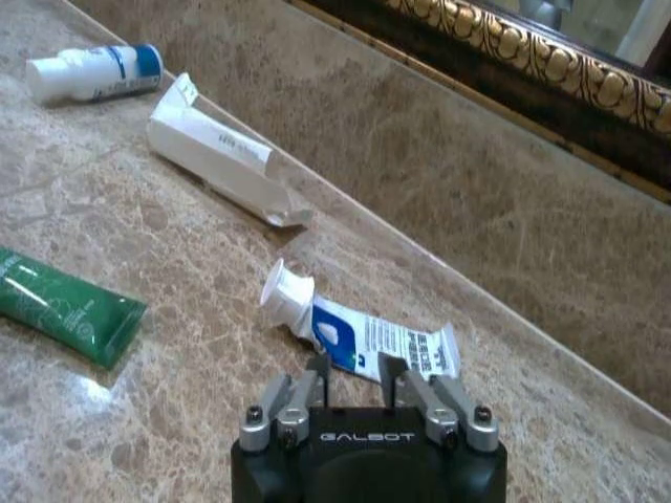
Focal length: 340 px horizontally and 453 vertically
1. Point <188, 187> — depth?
0.317 metres
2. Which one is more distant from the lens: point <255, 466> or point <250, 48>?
Point <250, 48>
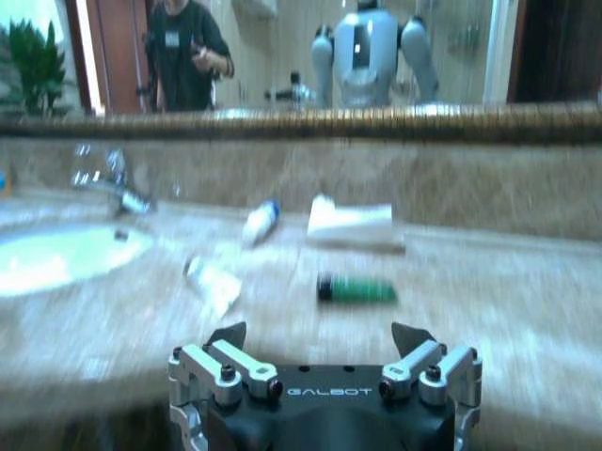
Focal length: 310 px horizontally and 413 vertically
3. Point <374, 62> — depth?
1.261 metres
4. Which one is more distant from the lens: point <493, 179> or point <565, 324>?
Point <493, 179>
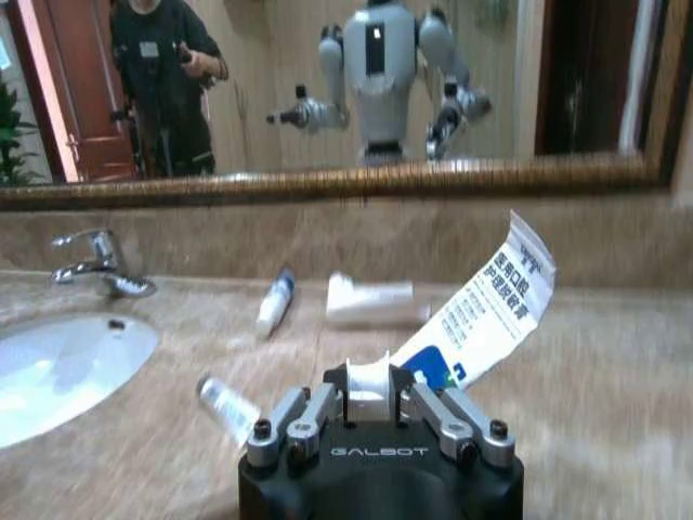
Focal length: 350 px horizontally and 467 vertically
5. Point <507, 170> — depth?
0.570 metres
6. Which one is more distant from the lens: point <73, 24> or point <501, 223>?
Point <73, 24>
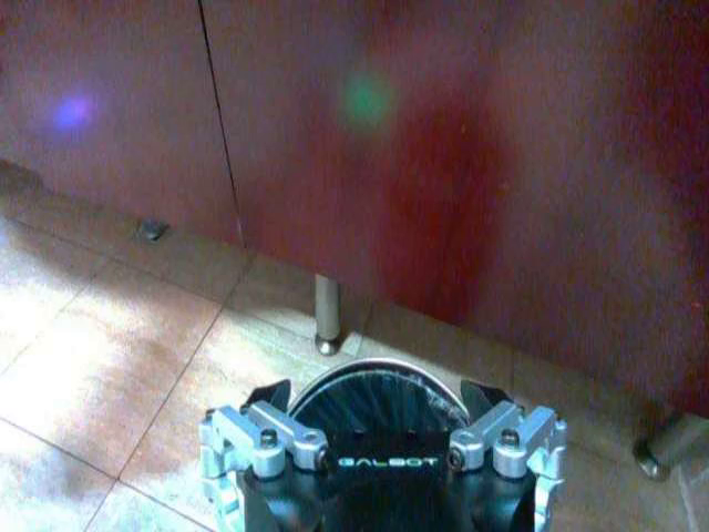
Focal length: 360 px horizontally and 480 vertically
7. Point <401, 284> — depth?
0.513 metres
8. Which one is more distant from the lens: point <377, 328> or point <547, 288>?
Point <377, 328>
